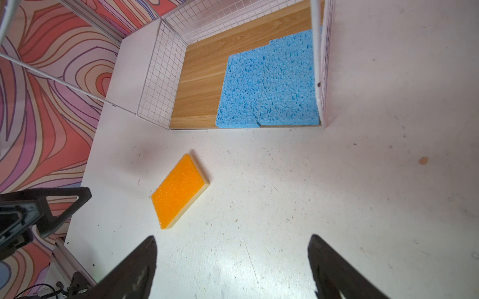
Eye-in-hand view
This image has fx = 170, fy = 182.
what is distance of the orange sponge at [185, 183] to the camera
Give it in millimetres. 295 mm
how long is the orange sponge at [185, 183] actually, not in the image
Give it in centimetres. 12.0 cm
